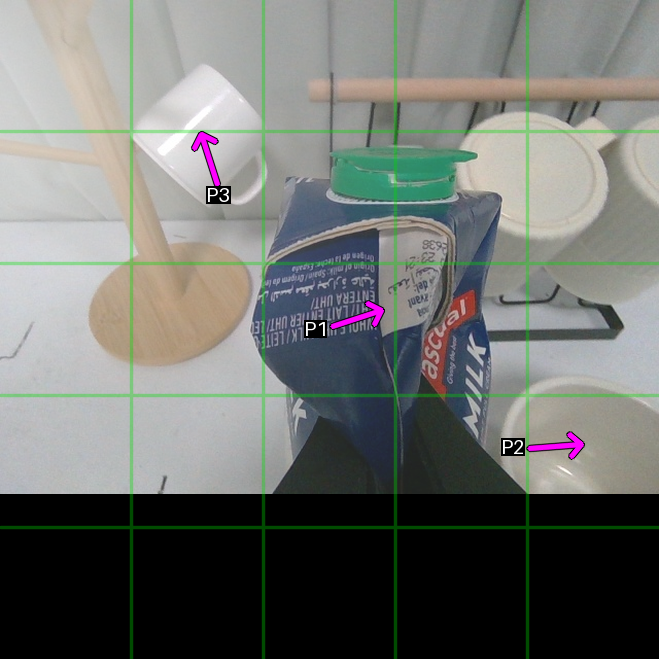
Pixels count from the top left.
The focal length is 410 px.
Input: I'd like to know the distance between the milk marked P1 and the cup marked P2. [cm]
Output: 23.1 centimetres
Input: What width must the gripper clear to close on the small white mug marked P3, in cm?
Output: 8.9 centimetres
